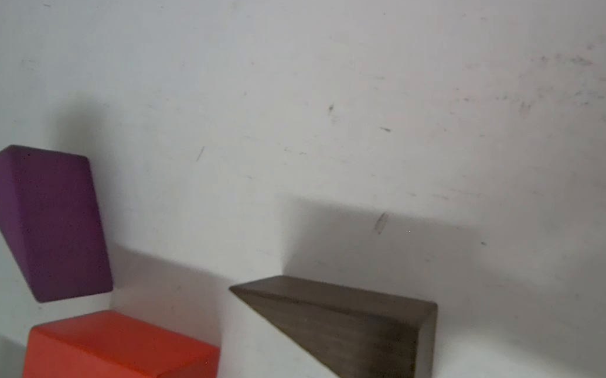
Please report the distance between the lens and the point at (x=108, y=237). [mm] 193 millimeters
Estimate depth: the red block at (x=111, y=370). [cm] 14.5 centimeters
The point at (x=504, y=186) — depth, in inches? 4.5 inches
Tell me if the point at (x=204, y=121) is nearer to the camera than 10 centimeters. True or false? False
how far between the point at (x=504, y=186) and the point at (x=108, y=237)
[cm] 16.5 centimeters
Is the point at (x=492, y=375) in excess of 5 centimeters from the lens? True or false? True
